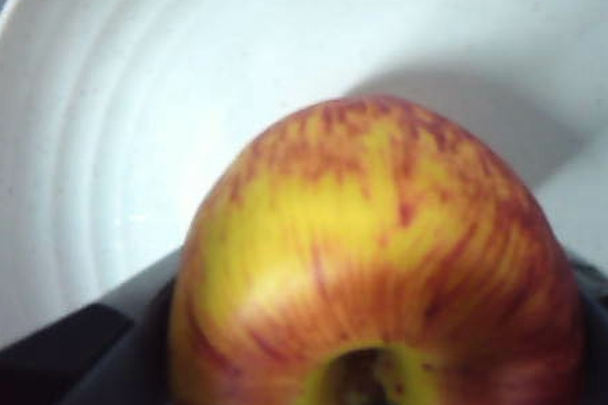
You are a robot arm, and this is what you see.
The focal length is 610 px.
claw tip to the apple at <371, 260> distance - 57 millimetres
